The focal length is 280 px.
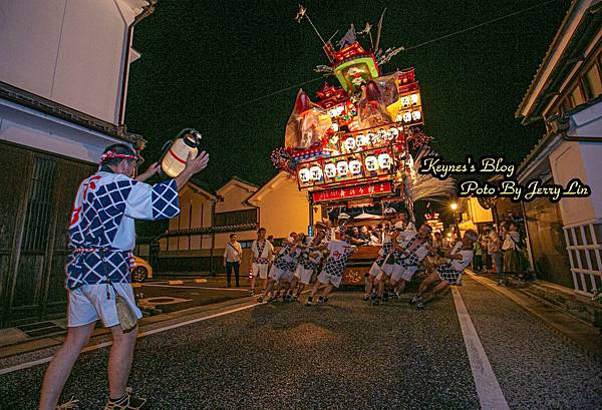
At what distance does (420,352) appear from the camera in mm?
3373

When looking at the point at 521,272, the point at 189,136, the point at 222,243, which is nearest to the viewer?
the point at 189,136

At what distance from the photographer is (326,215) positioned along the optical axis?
16.9m

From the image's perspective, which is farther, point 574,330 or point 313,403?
point 574,330

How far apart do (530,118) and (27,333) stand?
54.0 ft

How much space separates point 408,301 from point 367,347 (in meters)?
4.52

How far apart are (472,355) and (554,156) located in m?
6.17

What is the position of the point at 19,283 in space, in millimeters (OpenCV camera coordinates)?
(-5104, 1419, 5004)

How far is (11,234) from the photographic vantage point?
4.96m

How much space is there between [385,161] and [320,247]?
689 cm

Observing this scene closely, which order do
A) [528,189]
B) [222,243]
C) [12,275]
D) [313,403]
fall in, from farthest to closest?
[222,243]
[528,189]
[12,275]
[313,403]

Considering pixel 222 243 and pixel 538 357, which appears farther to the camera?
pixel 222 243

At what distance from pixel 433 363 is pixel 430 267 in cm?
826

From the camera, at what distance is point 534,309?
18.8ft

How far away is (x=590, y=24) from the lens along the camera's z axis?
6621mm

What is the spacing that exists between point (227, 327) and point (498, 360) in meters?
3.88

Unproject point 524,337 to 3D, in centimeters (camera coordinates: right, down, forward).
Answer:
(317, 188, 392)

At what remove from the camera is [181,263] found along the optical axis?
23875mm

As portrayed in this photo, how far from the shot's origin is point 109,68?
6984 millimetres

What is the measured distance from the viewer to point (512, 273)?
35.0ft

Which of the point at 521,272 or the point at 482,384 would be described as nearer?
the point at 482,384

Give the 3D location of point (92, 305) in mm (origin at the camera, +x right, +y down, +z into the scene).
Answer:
(-1577, 760, 2090)

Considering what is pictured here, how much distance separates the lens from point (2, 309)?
4711mm
